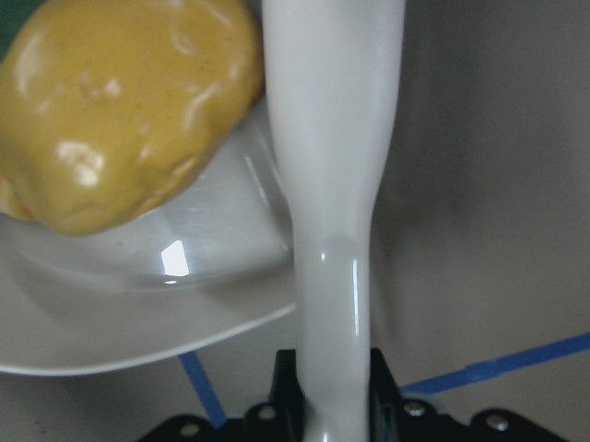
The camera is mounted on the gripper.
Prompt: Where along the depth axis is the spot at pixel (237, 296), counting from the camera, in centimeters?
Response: 19.9

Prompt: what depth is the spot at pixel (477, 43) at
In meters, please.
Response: 0.184

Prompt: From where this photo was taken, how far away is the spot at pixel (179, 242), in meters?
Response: 0.197

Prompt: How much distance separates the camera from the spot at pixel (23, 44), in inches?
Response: 5.6

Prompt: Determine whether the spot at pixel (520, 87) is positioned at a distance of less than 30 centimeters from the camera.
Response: yes

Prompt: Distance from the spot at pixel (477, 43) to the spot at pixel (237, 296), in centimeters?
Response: 15.5

